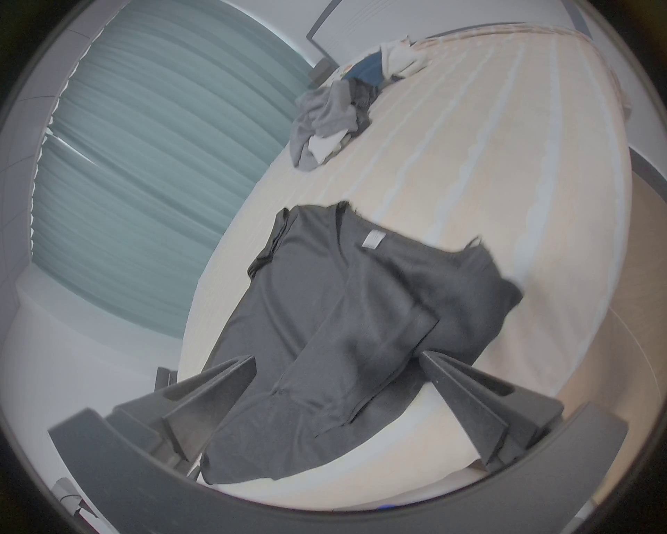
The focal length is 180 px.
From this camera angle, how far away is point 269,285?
302 mm

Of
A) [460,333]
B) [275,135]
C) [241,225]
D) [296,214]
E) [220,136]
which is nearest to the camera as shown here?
[460,333]

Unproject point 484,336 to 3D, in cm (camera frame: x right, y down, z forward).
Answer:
(9.1, 4.2, 8.5)

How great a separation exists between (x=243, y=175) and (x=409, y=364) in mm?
1741

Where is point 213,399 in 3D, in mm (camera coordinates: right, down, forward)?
(-48, 54, 54)

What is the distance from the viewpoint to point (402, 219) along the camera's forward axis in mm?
175

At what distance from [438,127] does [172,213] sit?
192.8 centimetres

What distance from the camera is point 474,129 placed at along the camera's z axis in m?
0.144

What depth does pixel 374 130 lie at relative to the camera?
30.0cm

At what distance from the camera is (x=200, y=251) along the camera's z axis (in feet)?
5.084

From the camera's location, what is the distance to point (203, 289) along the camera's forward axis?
0.911m

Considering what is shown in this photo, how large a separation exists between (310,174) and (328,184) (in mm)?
129

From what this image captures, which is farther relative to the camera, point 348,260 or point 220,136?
point 220,136

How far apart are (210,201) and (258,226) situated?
4.175 feet

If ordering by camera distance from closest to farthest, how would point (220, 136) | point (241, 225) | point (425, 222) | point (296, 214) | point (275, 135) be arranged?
point (425, 222) < point (296, 214) < point (241, 225) < point (220, 136) < point (275, 135)

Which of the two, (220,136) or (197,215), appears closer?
(220,136)

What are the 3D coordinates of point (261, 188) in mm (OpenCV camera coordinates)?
(-368, -406, 853)

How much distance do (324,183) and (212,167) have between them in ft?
4.891

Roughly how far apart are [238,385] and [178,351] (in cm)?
292.2

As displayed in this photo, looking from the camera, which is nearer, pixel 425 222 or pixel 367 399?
pixel 367 399

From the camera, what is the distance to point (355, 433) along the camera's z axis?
0.107 m

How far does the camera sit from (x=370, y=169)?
0.252 m

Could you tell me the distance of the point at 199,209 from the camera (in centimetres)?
134.6
